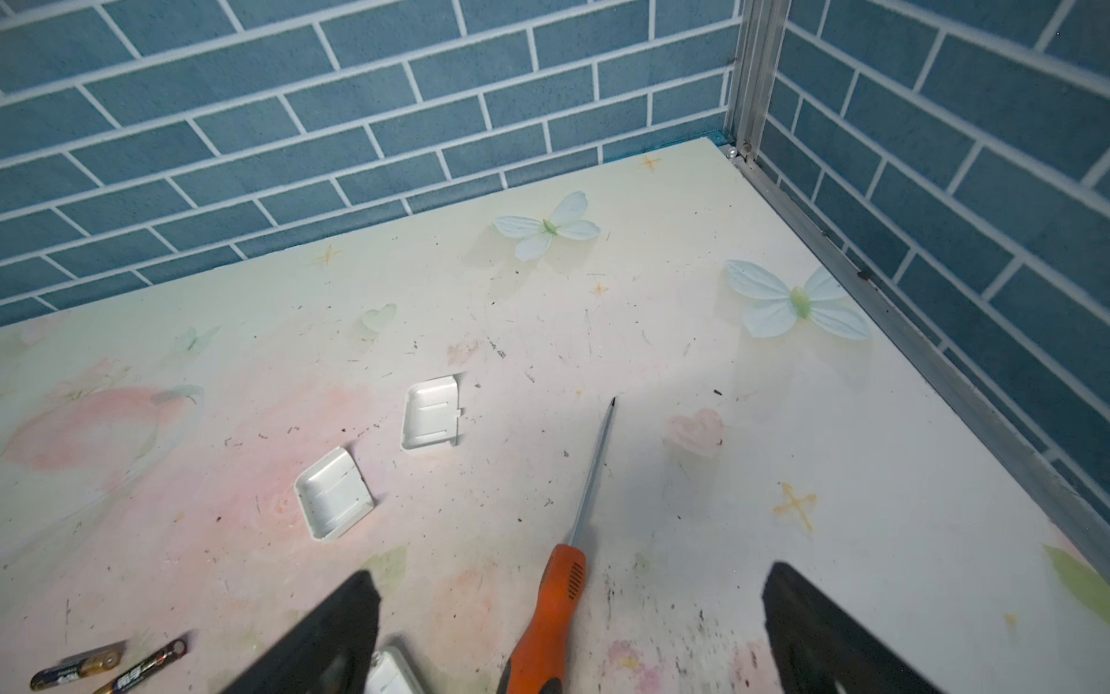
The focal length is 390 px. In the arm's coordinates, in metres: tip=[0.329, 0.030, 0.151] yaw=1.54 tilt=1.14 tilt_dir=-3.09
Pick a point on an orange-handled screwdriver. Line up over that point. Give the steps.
Orange-handled screwdriver: at (544, 625)
Spot straight below the gripper: (605, 644)
Error right in the image ≈ -0.027 m
Error up in the image ≈ 0.005 m
Image right, in the arm's axes = (cos(yaw), sin(yaw)) = (cos(1.54), sin(1.54)) = (0.031, 1.000)
Image up, in the arm's axes = (-sin(yaw), cos(yaw)) = (-1.000, 0.031)
Move = error right × image right + error up × image up = -0.027 × (0.031, 1.000) + 0.005 × (-1.000, 0.031) = (-0.006, -0.027) m
New position = tip + move = (0.329, 0.030) + (-0.006, -0.027) = (0.323, 0.003) m
Distance to move = √((-0.006)² + (-0.027)²) = 0.028 m
Lined up to begin with (within 0.02 m)? 0.028 ≥ 0.02, so no
